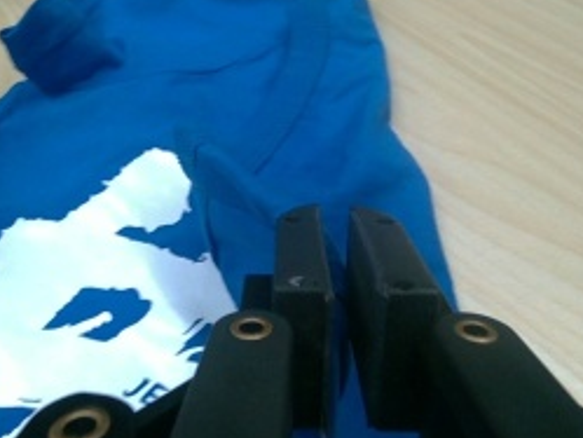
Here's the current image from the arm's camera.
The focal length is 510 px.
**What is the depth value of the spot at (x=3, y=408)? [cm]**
14.8cm

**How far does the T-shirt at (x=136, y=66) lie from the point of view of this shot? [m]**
0.219m

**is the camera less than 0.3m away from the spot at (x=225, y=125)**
yes

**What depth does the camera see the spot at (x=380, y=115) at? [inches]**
7.9in

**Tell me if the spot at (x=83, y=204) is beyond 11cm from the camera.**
yes

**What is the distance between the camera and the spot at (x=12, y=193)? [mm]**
190mm

